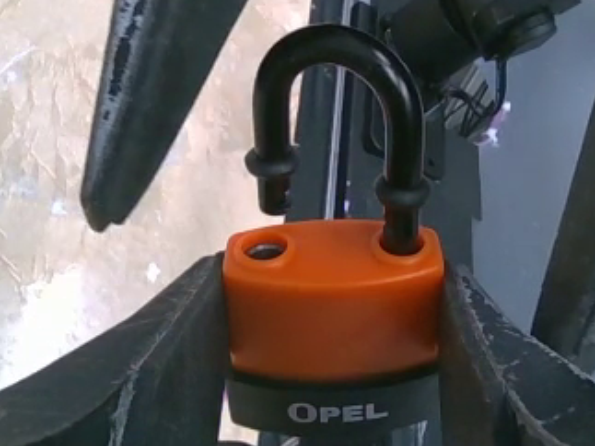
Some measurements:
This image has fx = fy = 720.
Input: Need depth of point (122, 24) from the camera. I need it in centimeters.
Output: 10
Input: If I'm looking through this camera, how far away is point (310, 258) (centimeters)?
Output: 14
Input: What depth would a depth sensor at the camera report for point (214, 262) (centimeters)?
Output: 14
Input: please estimate depth for point (358, 148)
I need it in centimeters.
Output: 47
Input: Report the depth value at point (387, 227). I need it in centimeters.
Output: 13
Input: Report the point-to-point distance between point (288, 393) and point (358, 148). I need it in centimeters.
Output: 35
Input: Which one is more in the foreground, point (89, 292) or point (288, 393)?
Output: point (288, 393)
Input: Tell me how far it is between point (89, 292) and point (214, 262). I need it in centimeters.
Output: 21
